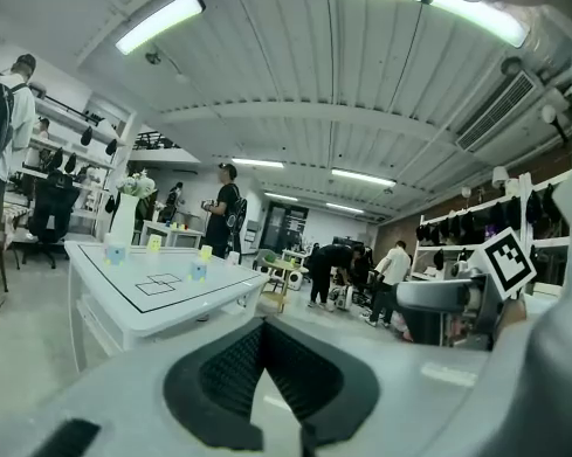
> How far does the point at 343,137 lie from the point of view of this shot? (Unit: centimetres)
Depth: 283.9 cm.
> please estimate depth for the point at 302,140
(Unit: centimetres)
I'd say 327.8 cm.
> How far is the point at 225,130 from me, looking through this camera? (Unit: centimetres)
That's 328.9 cm.
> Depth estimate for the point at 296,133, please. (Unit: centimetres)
I'd estimate 306.3 cm.
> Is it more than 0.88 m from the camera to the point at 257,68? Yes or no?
yes
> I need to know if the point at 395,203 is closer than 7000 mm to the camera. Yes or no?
yes
